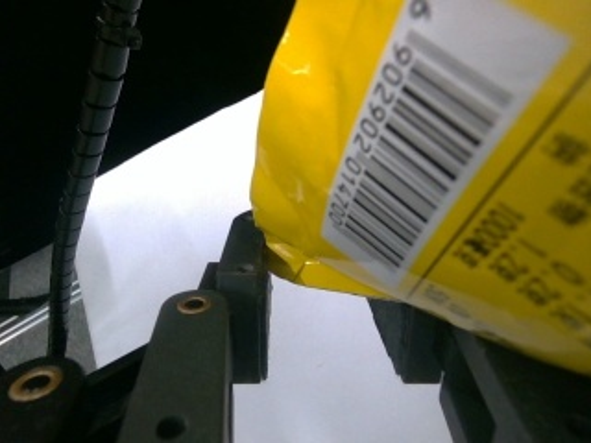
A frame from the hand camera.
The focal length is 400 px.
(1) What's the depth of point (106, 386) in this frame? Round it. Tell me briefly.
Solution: Roughly 7 centimetres.
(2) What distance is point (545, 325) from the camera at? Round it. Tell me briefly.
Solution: About 6 centimetres from the camera.
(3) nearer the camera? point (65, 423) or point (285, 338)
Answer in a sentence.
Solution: Point (65, 423) is closer to the camera.
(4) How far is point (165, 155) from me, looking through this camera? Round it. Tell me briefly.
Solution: Close to 38 centimetres.
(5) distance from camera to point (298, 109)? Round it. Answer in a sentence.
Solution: I'd say 6 centimetres.
